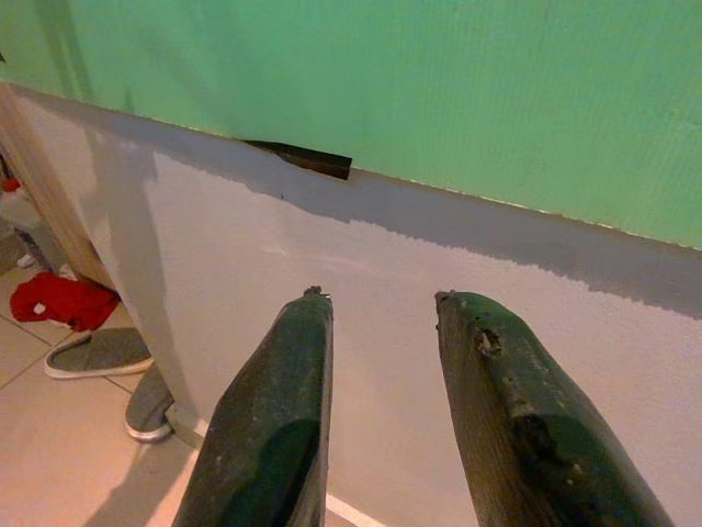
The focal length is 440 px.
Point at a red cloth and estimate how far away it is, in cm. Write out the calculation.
Pixel: (79, 304)
Endpoints: (60, 321), (67, 280)
Apparent size = sqrt((67 - 60)**2 + (321 - 280)**2) = 42 px
True size ~ 9.5 cm
Distance from the camera = focal length * true size / apparent size = 440 * 9.5 / 42 = 99.5 cm
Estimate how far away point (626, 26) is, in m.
0.153
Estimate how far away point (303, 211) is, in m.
0.310
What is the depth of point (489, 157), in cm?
20.5
